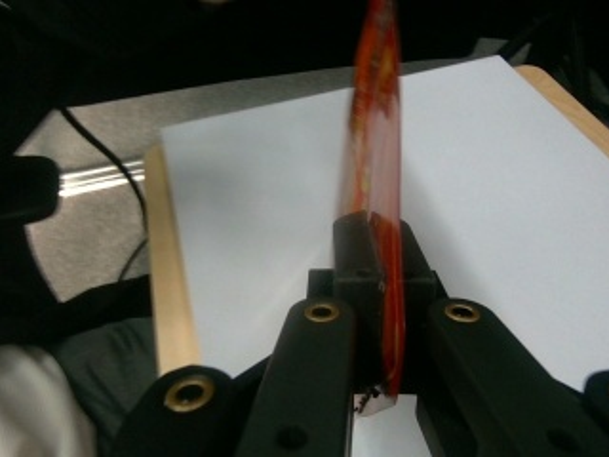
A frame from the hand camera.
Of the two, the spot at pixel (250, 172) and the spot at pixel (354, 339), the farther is the spot at pixel (250, 172).
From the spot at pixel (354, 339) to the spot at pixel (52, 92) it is 385 mm.
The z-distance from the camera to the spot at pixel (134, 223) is 1282 mm.
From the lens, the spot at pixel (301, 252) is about 421 mm away.
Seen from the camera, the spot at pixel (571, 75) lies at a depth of 1400 mm.
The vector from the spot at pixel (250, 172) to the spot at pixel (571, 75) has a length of 1436 mm.
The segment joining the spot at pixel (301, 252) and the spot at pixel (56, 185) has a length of 283 mm.
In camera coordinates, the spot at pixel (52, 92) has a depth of 356 mm.
